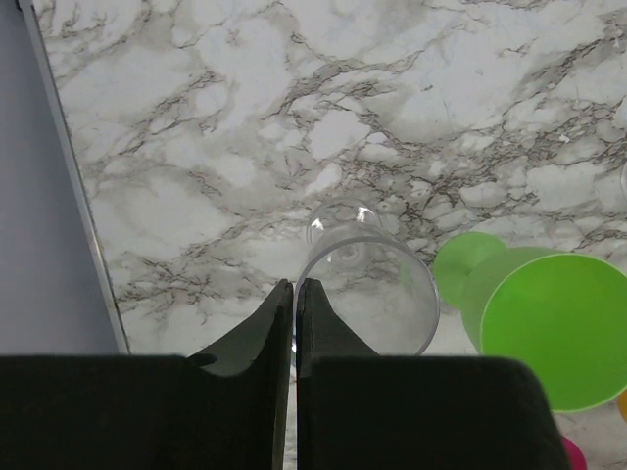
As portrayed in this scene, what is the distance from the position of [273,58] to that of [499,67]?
204 millimetres

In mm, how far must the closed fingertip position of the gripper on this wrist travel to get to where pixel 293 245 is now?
226

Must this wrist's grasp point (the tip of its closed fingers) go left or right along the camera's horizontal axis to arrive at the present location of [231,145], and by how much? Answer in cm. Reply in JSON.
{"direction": "left", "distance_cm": 7.6}

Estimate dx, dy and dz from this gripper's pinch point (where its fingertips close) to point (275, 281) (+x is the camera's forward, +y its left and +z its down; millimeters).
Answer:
(231, 34, 22)

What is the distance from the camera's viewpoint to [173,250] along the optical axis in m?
0.390

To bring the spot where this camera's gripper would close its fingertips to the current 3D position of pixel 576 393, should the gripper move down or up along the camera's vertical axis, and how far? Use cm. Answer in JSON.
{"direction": "down", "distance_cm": 6.2}

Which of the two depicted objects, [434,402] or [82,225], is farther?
[82,225]

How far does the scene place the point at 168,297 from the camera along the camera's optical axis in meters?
0.396

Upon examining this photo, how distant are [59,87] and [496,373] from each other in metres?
0.483

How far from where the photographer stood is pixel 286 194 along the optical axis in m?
0.370

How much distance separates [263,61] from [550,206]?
0.970 ft

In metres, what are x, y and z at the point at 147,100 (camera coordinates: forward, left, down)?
(0.378, 0.168, -0.139)

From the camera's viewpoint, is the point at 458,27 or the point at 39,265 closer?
the point at 458,27

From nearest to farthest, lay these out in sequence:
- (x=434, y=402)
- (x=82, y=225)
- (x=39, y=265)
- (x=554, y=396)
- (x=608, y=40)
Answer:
1. (x=434, y=402)
2. (x=554, y=396)
3. (x=608, y=40)
4. (x=39, y=265)
5. (x=82, y=225)

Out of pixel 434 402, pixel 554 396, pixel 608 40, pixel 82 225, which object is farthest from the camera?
pixel 82 225

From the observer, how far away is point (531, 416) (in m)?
0.030

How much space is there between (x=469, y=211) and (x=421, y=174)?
55 mm

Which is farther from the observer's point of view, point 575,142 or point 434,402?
point 575,142

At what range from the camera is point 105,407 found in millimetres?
30

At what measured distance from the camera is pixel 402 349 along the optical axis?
15.7 centimetres

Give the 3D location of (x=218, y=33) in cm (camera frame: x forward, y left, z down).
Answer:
(36.3, 9.4, -19.7)

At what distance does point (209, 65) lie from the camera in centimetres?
36.7

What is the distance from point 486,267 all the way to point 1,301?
15.31 inches

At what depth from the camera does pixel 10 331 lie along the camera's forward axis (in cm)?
32.8

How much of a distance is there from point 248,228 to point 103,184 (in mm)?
160

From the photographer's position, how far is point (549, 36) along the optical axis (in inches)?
12.96

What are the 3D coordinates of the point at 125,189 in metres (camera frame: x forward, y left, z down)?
(0.390, 0.195, -0.052)
